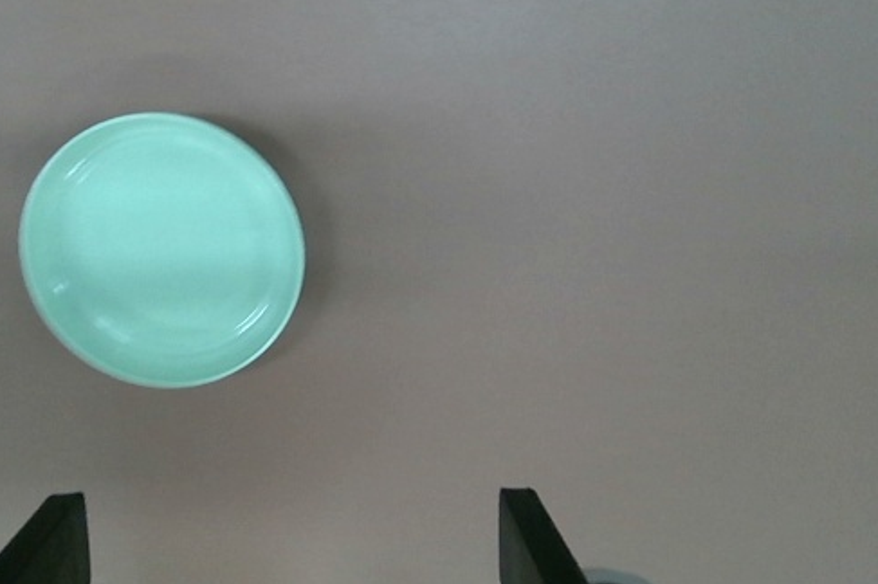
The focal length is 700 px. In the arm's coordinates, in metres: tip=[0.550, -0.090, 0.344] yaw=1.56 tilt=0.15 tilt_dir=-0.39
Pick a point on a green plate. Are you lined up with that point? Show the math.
Green plate: at (161, 235)
Where the gripper would land: (346, 209)
Error right in the image ≈ -0.135 m
Error up in the image ≈ -0.017 m
Image right, in the arm's axes = (cos(yaw), sin(yaw)) = (cos(1.56), sin(1.56)) = (0.011, 1.000)
Image up, in the arm's axes = (-sin(yaw), cos(yaw)) = (-1.000, 0.011)
Move = error right · image right + error up · image up = -0.135 · (0.011, 1.000) + (-0.017) · (-1.000, 0.011) = (0.016, -0.135) m
Target = tip + move = (0.550, -0.090) + (0.016, -0.135) = (0.566, -0.225) m
Distance to move = √(0.016² + (-0.135)²) = 0.136 m
Lined up (within 0.02 m)? 0.136 ≥ 0.02, so no
